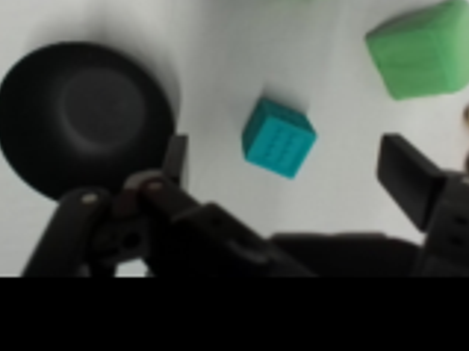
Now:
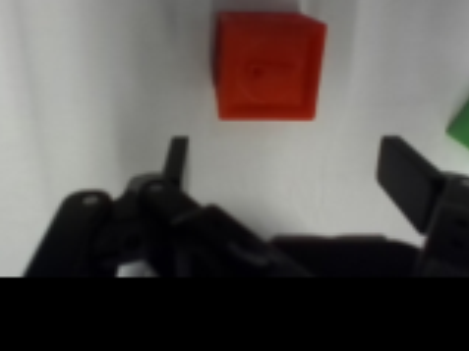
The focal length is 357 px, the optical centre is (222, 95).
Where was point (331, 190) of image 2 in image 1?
[180, 3]
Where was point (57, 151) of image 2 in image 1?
out of view
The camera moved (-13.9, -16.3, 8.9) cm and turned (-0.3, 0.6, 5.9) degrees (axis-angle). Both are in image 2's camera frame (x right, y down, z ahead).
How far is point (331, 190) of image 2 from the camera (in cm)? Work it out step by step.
In image 1: (180, 3)
Lens distortion: small
Corrected for the turn = (180, 3) rotated by (0.3, -0.6, -5.9) degrees = (167, 6)
Parallax in y = 6 − 190 = -184 px
Pixels from centre = 6 − 95 = -89 px
Depth = (focal length × move down − pixels from centre × move ahead) ÷ parallax = (357 × (-16.3) − (-89) × 8.9) ÷ (-184) = (-5819.1 − (-792.1)) ÷ (-184) = -5027 ÷ (-184) = 27.3 cm
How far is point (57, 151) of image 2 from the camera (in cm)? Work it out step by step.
In image 1: out of view, so can't triangulate
Depth ≈ 25.6 cm
